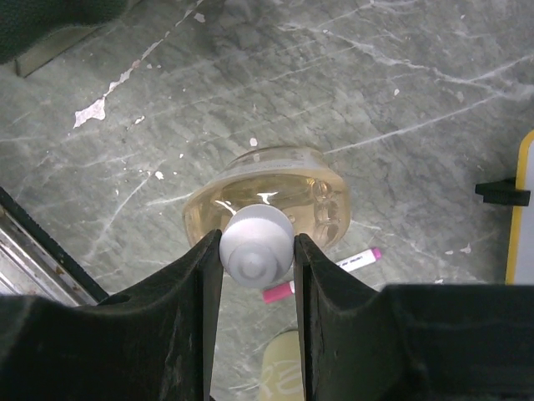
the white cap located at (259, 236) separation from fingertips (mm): 18
